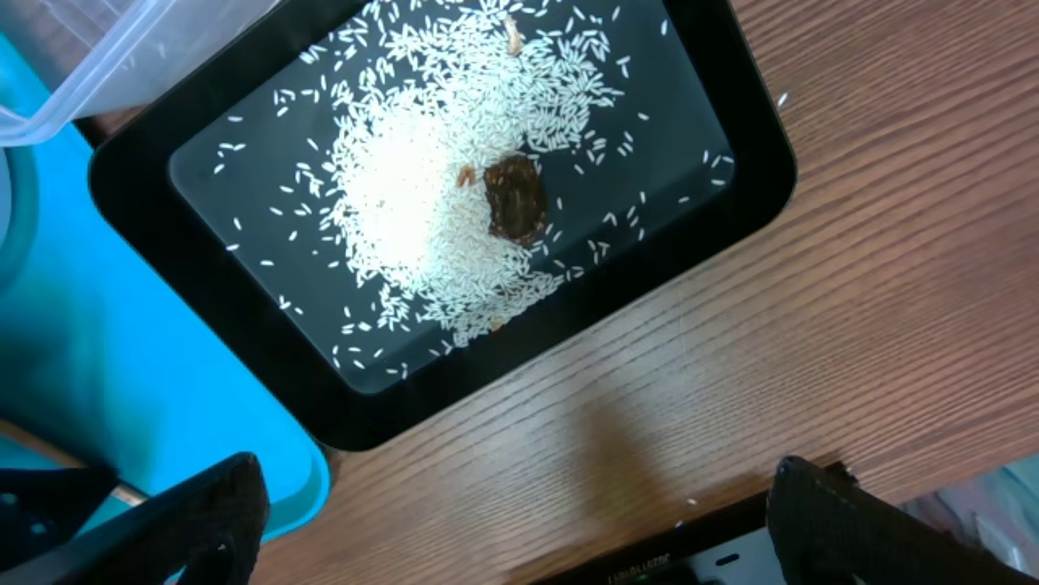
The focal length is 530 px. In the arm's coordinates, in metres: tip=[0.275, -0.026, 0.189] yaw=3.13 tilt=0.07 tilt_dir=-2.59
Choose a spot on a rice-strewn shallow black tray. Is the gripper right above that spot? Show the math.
Rice-strewn shallow black tray: pixel (185, 210)
Spot straight below the gripper: (495, 224)
Error right in the image ≈ -0.156 m
Error up in the image ≈ 0.004 m
Image right, in the arm's axes = (cos(yaw), sin(yaw)) = (cos(3.13), sin(3.13)) = (-1.000, 0.012)
Image up, in the arm's axes = (-sin(yaw), cos(yaw)) = (-0.012, -1.000)
Move = error right × image right + error up × image up = -0.156 × (-1.000, 0.012) + 0.004 × (-0.012, -1.000) = (0.156, -0.006) m
Target = tip + move = (0.275, -0.026) + (0.156, -0.006) = (0.431, -0.032) m
Distance to move = √(0.156² + (-0.006)²) = 0.156 m
Lined up (within 0.02 m)? 0.156 ≥ 0.02, so no
